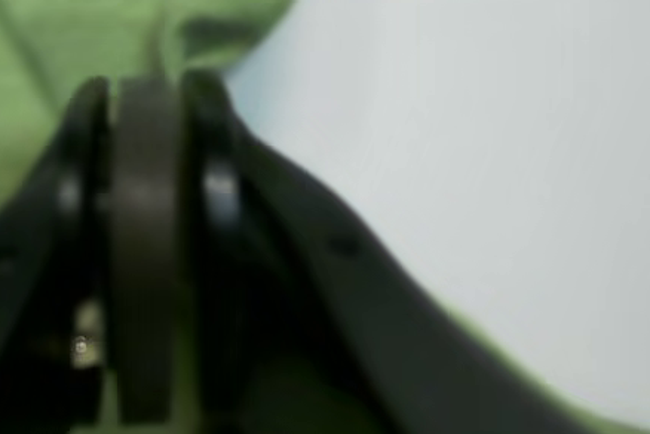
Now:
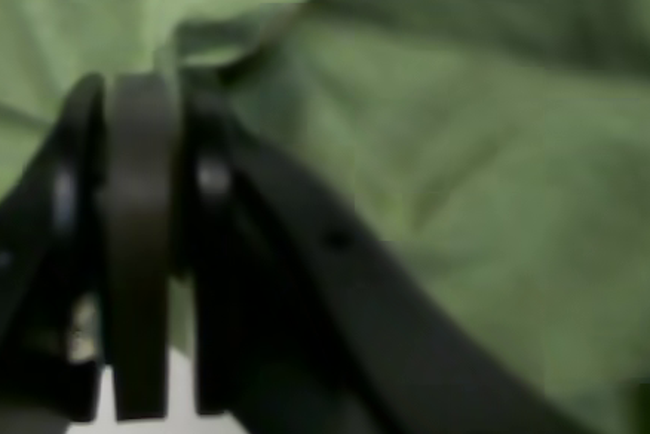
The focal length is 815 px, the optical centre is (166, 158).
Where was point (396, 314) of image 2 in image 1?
on the gripper
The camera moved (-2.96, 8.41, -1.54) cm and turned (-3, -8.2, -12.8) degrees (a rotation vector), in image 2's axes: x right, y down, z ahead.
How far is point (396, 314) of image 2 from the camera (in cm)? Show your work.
In image 1: it moves with the camera, so can't triangulate
Estimated depth ~ 7.2 cm
